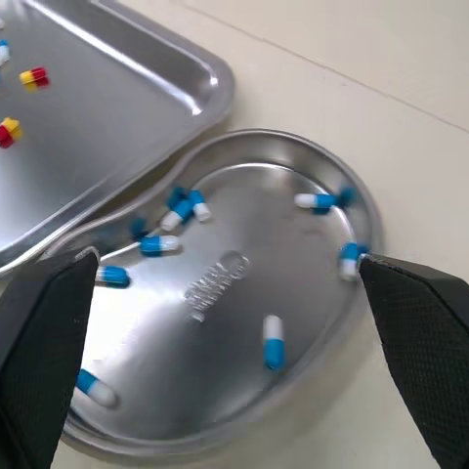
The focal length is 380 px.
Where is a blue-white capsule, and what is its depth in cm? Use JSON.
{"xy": [273, 324], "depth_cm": 17.4}
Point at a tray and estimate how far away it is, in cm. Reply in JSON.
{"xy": [191, 378], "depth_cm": 16.5}
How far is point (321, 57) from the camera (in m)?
0.307
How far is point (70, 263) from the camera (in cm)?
8.3
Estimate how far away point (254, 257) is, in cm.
19.8
